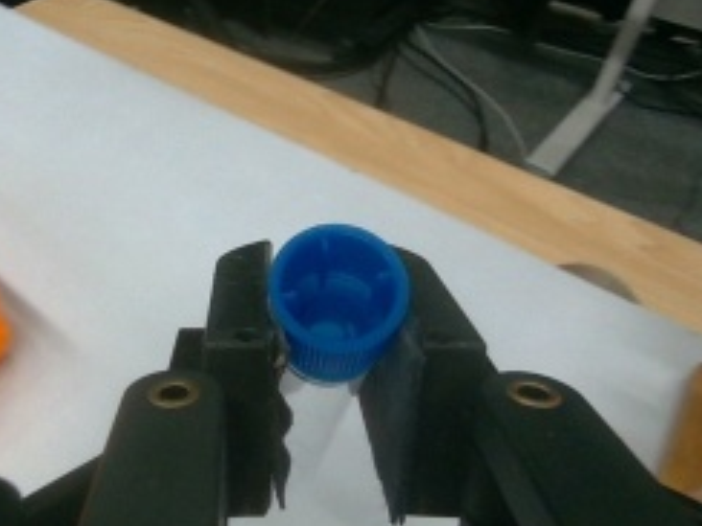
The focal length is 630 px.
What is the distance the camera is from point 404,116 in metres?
1.599

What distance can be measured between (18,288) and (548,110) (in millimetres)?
1574

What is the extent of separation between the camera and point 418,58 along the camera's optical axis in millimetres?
1796

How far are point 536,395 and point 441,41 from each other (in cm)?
193.0

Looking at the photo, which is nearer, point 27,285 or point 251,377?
point 251,377

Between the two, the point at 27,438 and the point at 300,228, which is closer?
the point at 27,438

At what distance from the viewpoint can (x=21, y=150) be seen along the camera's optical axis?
1.240 ft

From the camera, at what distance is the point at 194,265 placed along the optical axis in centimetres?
32.7

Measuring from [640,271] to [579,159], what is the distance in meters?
1.206

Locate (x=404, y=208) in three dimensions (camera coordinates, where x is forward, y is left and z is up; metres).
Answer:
(0.378, -0.030, 0.032)

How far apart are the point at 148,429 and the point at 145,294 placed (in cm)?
26.3

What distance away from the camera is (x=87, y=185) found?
0.362 m

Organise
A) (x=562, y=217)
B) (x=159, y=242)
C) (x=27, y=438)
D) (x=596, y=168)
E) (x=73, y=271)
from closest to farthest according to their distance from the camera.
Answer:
(x=27, y=438), (x=73, y=271), (x=159, y=242), (x=562, y=217), (x=596, y=168)

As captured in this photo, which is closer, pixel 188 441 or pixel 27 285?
pixel 188 441

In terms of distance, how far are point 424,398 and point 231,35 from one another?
5.216 feet

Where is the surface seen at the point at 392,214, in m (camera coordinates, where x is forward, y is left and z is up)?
(0.375, -0.023, 0.029)

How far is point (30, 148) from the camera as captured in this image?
1.248 ft

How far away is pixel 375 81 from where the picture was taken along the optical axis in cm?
169.3

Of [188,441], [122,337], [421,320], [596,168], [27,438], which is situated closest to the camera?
[188,441]

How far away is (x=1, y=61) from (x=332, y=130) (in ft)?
0.859

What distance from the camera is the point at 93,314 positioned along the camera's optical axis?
0.976 ft

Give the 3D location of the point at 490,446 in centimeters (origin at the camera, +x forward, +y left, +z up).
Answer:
(7.0, -1.5, -2.0)

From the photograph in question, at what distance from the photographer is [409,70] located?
5.750ft
